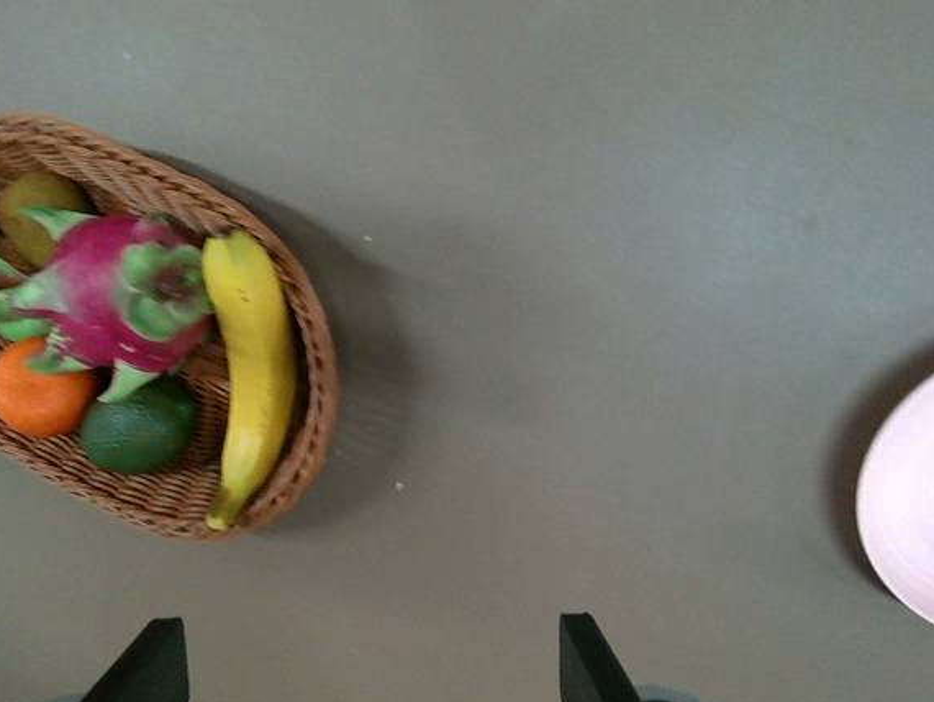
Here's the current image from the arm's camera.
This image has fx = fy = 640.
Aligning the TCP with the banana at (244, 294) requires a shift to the left.
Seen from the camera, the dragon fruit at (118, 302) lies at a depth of 13.9 inches.
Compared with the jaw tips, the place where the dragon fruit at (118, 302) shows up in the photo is higher.
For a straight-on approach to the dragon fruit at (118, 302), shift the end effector 6.0 inches left and 3.5 inches up.
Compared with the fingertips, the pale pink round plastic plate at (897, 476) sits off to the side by 11.9 inches right.
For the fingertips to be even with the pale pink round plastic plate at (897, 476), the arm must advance 8.3 inches.
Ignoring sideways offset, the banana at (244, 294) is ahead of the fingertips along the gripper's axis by 8.0 inches.
